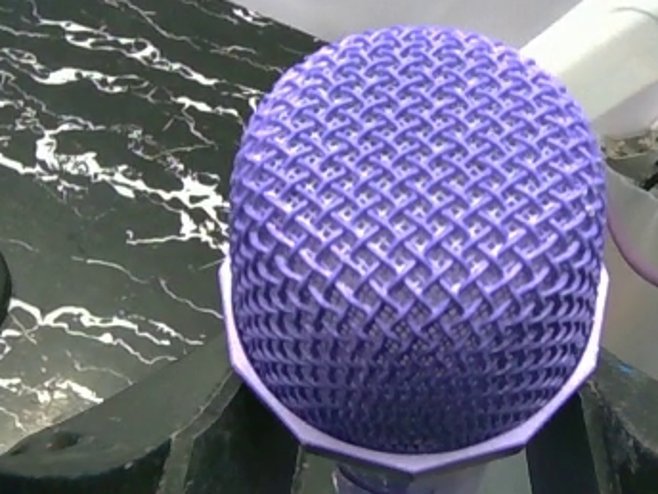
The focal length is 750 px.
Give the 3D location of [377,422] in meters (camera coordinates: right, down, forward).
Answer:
(0.006, 0.019, 0.083)

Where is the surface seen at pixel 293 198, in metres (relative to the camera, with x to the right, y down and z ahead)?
(-0.003, -0.005, 0.078)

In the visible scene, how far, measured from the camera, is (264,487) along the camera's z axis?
10.9 centimetres

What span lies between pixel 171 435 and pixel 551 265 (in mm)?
42

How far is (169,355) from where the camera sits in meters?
0.534

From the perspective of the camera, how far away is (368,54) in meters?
0.083

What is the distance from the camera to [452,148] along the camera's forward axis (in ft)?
0.252

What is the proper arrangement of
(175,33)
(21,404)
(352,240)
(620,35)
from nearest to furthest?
(352,240) < (620,35) < (21,404) < (175,33)

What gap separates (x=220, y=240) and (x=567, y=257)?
1.741 feet

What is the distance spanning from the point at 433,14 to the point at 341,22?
0.315ft

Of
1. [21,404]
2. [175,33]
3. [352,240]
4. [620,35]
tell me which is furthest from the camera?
[175,33]

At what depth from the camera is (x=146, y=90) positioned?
0.664 meters

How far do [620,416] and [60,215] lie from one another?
1.778 ft

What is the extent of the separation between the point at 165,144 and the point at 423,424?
581 mm

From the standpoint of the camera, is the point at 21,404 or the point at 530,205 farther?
the point at 21,404

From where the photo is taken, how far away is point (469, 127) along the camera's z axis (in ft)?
0.255

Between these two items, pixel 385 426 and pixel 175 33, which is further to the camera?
pixel 175 33

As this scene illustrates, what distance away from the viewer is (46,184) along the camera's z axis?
0.583 m

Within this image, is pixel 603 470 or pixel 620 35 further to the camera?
pixel 620 35

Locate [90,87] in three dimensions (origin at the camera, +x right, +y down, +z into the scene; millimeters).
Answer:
(-197, -134, 648)

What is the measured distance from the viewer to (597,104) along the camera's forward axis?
0.425 meters

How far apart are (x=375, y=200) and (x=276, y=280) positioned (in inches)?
0.53

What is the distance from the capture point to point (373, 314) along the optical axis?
0.244 ft
